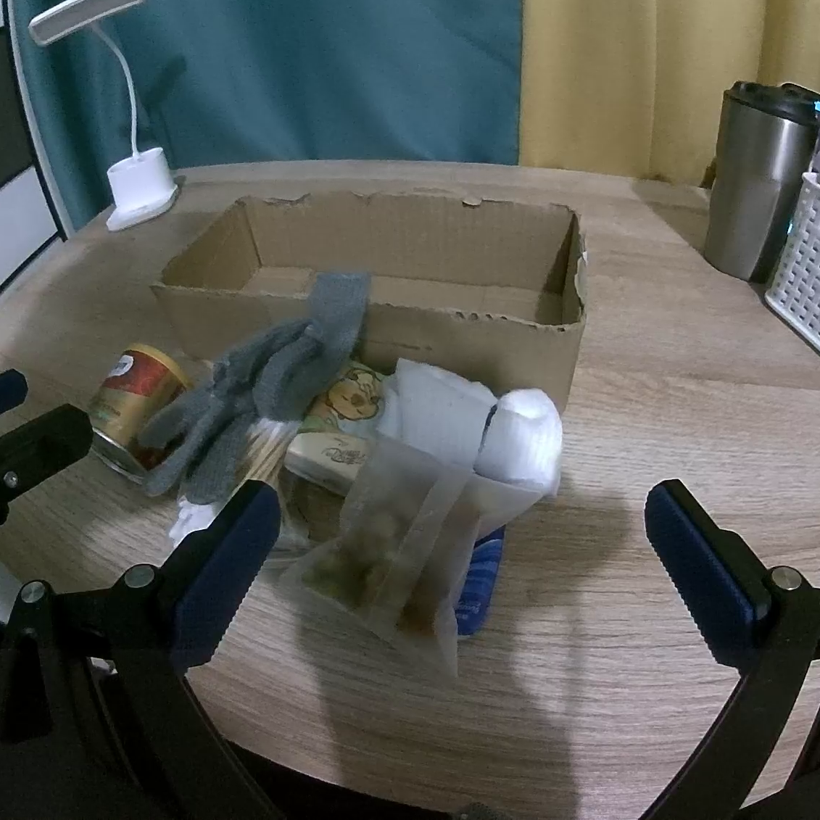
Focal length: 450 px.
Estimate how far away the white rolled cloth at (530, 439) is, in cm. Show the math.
True size ≈ 3.5 cm
Endpoints: (488, 426), (561, 449)
Apparent size = √((561 - 488)² + (449 - 426)²) = 77 px
Distance = focal length · true size / apparent size = 450 · 3.5 / 77 = 20.5 cm
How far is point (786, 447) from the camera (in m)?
0.210
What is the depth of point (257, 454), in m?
0.193
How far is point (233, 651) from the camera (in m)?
0.143
